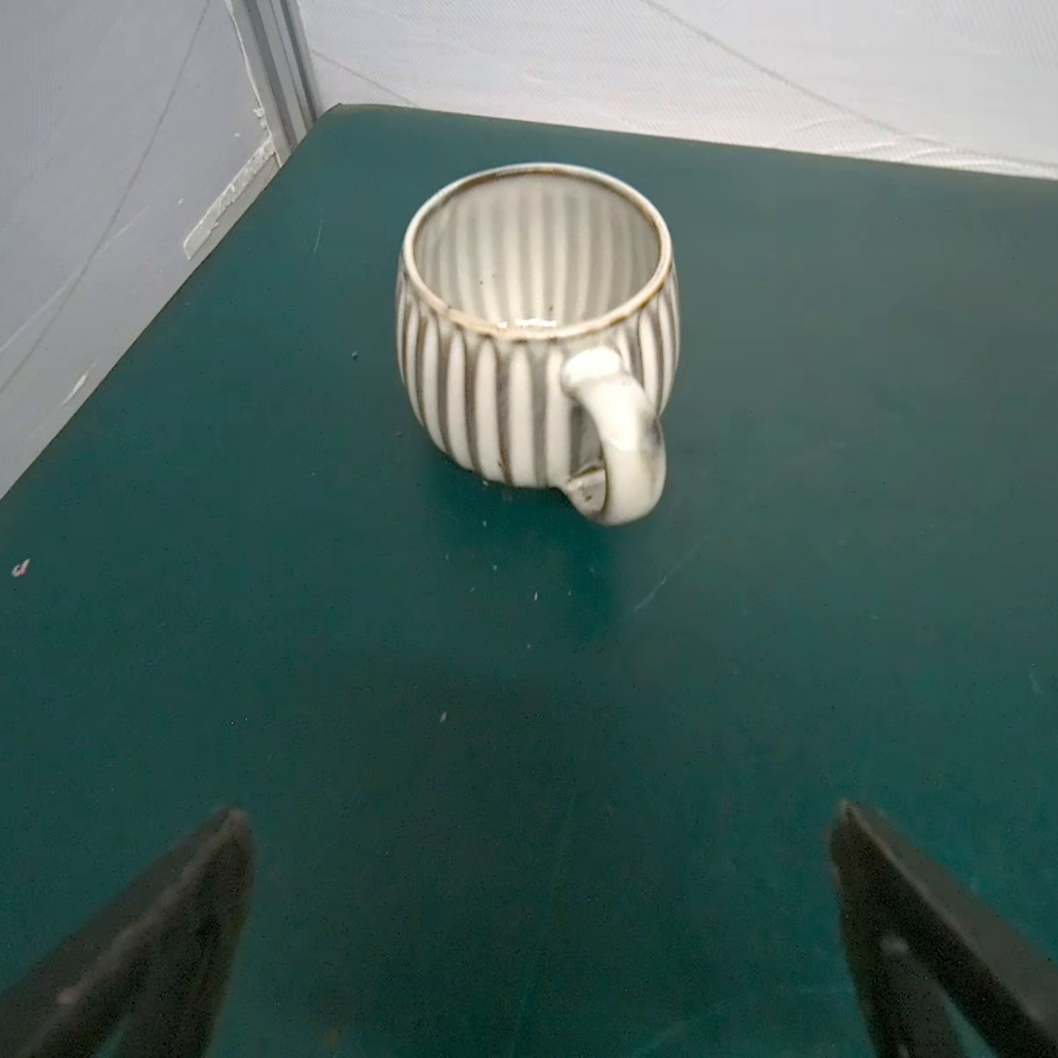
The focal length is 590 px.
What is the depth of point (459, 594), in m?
0.201
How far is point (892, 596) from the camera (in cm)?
19.9
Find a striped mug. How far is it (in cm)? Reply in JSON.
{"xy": [532, 339], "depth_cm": 16.6}
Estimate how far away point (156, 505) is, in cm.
22.8
